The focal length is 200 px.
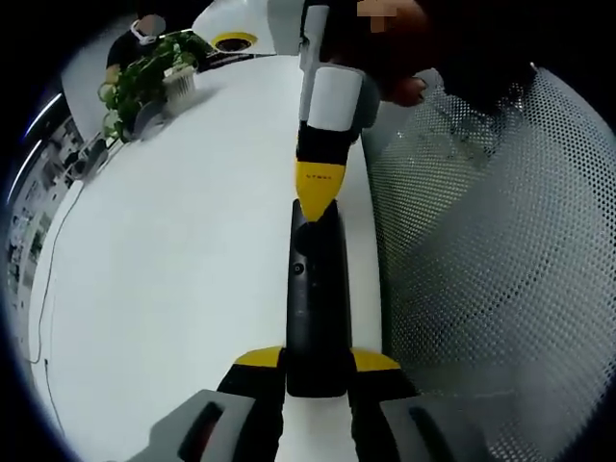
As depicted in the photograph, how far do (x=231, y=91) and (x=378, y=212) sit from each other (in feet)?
1.691

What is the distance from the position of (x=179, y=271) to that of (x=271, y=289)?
9.0 cm

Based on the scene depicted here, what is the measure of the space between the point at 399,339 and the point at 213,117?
446mm

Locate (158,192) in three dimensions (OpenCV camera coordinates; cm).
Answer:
(-21.1, -7.1, 20.1)

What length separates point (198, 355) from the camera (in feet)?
0.384

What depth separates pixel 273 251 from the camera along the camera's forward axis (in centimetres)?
15.8

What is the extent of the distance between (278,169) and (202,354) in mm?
190

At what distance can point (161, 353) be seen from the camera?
0.113m

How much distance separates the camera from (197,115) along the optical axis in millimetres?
319

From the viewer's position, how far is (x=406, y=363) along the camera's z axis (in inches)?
4.44

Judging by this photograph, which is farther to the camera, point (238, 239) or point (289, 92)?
point (289, 92)

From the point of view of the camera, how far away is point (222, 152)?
0.231 meters

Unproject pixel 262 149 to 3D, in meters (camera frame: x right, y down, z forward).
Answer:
(-0.070, -0.121, 0.228)

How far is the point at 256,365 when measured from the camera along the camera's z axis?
8.1 cm

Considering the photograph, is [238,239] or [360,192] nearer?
[238,239]

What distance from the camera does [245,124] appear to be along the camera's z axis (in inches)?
10.59

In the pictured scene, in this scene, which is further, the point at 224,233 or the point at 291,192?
the point at 291,192
